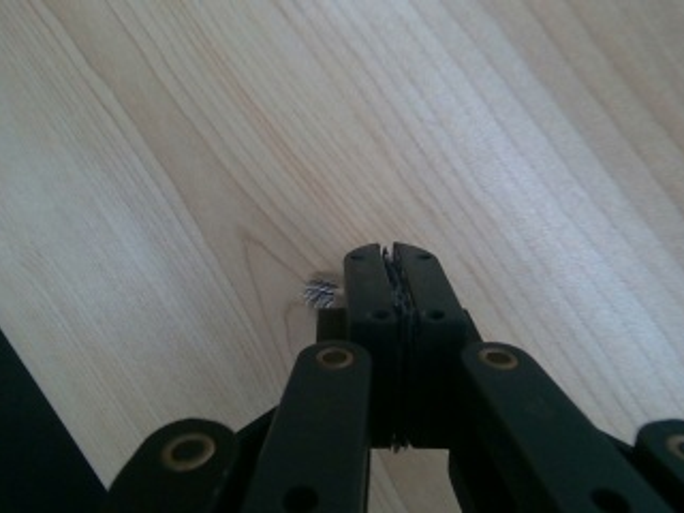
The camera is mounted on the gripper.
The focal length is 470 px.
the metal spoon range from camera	not visible
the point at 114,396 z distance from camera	173 mm
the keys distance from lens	no keys in this image
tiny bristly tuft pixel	321,291
